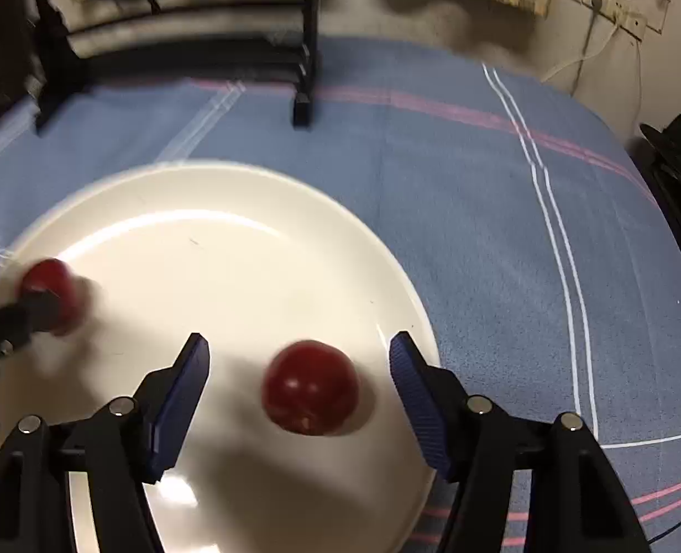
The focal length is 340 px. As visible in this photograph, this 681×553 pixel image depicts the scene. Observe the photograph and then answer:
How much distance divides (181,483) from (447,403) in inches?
4.71

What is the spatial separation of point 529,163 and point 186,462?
0.328 meters

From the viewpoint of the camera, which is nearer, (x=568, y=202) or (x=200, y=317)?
(x=200, y=317)

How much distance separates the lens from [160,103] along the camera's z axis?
288 millimetres

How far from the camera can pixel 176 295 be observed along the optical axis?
0.554ft

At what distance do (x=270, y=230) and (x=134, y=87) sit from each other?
0.317 m

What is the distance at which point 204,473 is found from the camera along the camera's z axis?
123 mm

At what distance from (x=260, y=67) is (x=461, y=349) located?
0.318 meters

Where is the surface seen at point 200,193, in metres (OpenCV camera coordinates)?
(-0.084, -0.050, 0.188)

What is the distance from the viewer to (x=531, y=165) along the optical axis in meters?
0.257

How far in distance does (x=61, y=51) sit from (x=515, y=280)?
550mm

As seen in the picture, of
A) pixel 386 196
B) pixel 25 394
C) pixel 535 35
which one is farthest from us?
pixel 535 35

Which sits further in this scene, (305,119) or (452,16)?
(452,16)

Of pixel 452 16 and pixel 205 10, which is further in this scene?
pixel 452 16

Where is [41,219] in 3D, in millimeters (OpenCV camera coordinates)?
(-231, -40, 185)

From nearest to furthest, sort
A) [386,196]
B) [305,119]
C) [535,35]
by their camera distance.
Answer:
[386,196], [305,119], [535,35]

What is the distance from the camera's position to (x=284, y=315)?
0.550ft

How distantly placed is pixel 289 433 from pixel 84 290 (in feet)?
0.476

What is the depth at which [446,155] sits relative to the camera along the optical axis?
255 millimetres

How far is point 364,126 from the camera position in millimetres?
275

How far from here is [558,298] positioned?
0.187 m

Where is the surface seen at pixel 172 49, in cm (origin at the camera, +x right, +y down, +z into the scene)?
(-17.7, -24.7, 27.6)

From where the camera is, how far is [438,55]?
383mm
